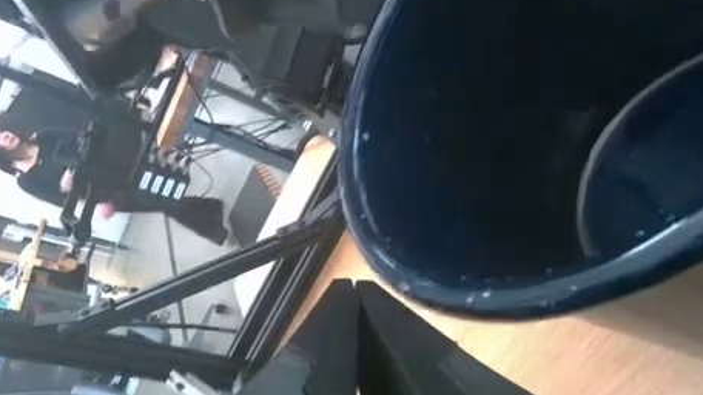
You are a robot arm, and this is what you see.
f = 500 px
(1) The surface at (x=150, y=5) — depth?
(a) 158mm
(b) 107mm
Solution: a
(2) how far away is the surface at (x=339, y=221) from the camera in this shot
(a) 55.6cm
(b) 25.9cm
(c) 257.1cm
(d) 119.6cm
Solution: a
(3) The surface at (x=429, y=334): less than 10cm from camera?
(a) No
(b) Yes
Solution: b
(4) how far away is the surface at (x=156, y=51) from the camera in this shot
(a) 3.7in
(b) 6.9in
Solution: b
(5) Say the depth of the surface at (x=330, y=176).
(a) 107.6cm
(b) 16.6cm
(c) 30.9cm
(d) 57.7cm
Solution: d
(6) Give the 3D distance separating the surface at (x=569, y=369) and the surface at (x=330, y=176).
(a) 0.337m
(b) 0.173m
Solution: a
